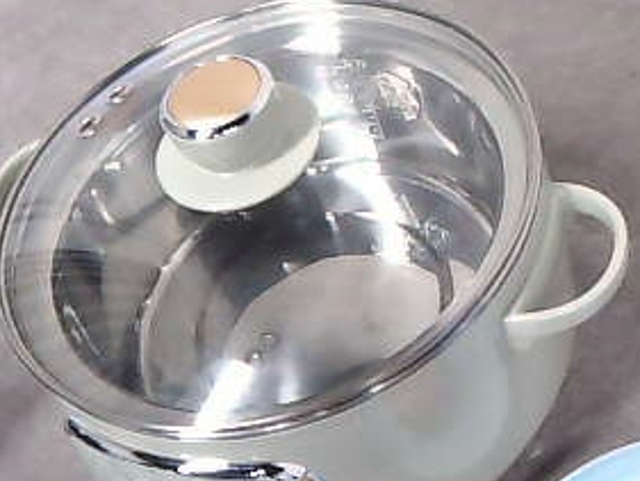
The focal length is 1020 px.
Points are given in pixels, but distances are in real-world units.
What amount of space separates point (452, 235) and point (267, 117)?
14.1cm

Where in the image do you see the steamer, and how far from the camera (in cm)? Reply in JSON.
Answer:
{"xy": [431, 429], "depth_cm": 40.2}

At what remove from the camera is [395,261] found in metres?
0.55

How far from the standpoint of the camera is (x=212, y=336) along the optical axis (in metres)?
0.55

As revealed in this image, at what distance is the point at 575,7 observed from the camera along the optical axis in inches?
26.37

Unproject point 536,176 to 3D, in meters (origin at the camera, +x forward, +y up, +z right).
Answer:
(0.409, 0.025, 0.086)

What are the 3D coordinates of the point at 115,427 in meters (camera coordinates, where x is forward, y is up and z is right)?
(0.401, -0.073, -0.080)

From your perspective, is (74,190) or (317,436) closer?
(317,436)

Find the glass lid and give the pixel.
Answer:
[320, 247]

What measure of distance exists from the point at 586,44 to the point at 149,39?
31.9 cm

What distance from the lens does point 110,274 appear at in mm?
511

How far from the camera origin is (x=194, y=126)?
412 millimetres

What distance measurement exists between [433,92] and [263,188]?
0.398ft

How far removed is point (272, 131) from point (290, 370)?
16.3 cm

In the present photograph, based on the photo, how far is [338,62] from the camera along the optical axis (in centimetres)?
51.2

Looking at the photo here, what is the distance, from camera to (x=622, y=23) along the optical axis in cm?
64.8

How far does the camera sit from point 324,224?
0.56m

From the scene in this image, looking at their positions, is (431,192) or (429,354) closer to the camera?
(429,354)

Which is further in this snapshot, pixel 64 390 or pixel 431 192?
pixel 431 192
